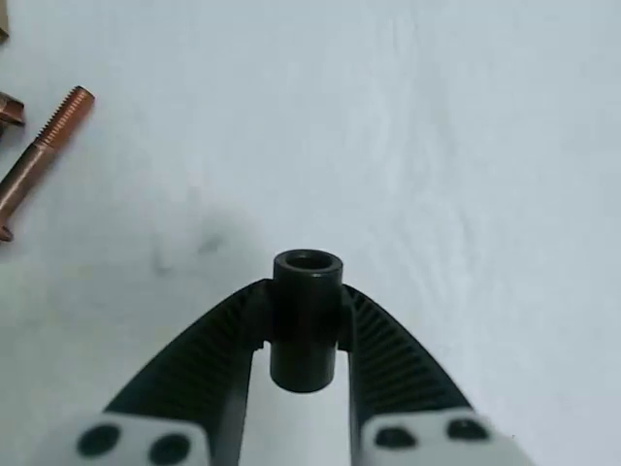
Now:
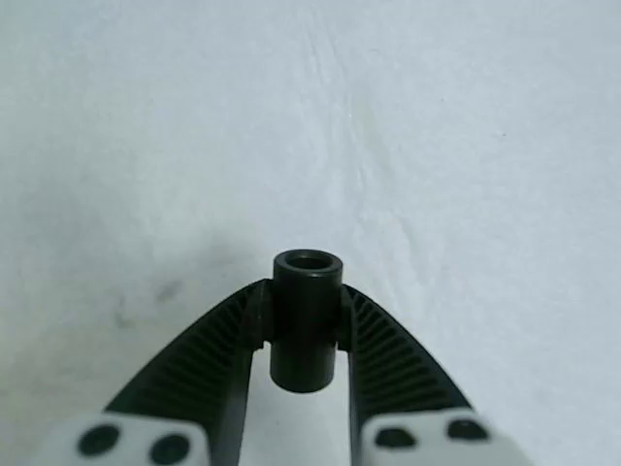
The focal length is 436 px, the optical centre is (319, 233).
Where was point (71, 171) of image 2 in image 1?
[121, 105]
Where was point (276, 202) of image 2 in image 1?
[331, 169]
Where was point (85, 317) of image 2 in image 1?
[123, 259]
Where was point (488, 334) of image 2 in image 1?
[528, 333]
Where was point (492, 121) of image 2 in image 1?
[567, 118]
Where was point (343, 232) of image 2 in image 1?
[397, 210]
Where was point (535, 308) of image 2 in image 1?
[579, 314]
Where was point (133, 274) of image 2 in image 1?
[176, 221]
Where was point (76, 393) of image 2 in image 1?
[106, 333]
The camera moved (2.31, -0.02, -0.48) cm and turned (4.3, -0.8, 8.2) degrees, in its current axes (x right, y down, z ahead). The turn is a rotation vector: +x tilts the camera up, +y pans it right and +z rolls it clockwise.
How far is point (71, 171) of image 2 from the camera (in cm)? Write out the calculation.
In image 1: (121, 105)
Lens distortion: small
Corrected for the turn = (121, 105) rotated by (-4.3, 0.8, -8.2) degrees = (118, 169)
Shift in x = 118 - 71 = 47 px
Pixels from centre = 118 - 319 = -201 px
Depth = (focal length * move right - pixels from centre * move ahead) / shift = (436 * 2.31 - (-201) * (-0.48)) / 47 = (1007.16 - 96.48) / 47 = 910.68 / 47 = 19.4 cm
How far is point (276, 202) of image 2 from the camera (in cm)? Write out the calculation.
In image 1: (331, 169)
Lens distortion: small
Corrected for the turn = (331, 169) rotated by (-4.3, 0.8, -8.2) degrees = (330, 201)
Shift in x = 330 - 276 = 54 px
Pixels from centre = 330 - 319 = 11 px
Depth = (focal length * move right - pixels from centre * move ahead) / shift = (436 * 2.31 - 11 * (-0.48)) / 54 = (1007.16 - (-5.28)) / 54 = 1012.44 / 54 = 18.7 cm
